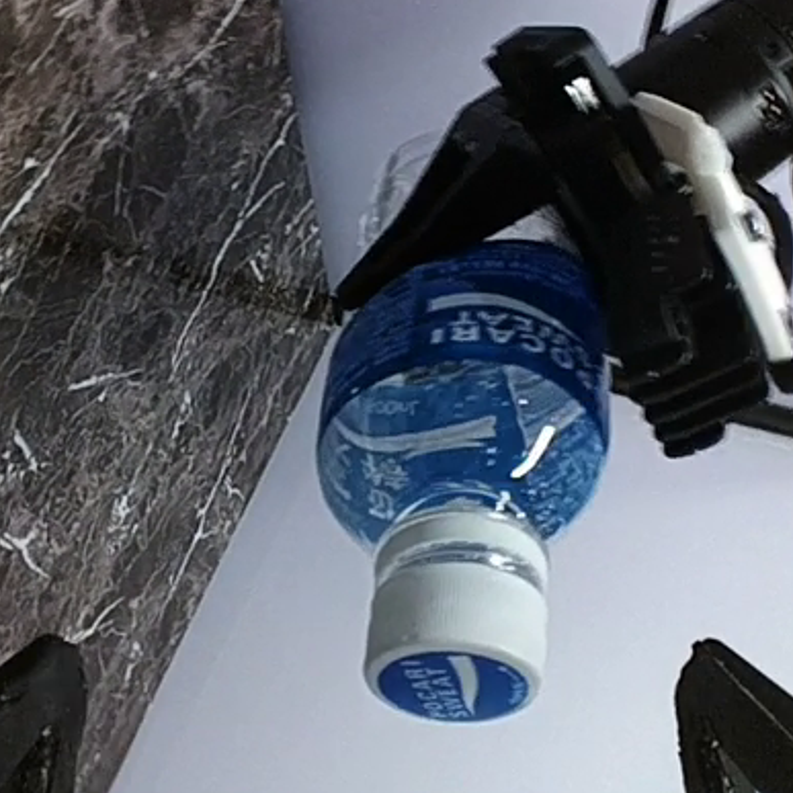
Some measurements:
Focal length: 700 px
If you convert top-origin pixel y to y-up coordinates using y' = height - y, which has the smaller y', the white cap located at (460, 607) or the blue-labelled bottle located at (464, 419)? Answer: the white cap
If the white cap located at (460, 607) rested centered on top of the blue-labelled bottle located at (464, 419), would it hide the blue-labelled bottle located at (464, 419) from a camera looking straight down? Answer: no
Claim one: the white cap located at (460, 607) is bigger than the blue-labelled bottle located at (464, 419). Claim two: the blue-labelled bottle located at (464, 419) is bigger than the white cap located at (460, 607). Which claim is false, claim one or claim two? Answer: claim one
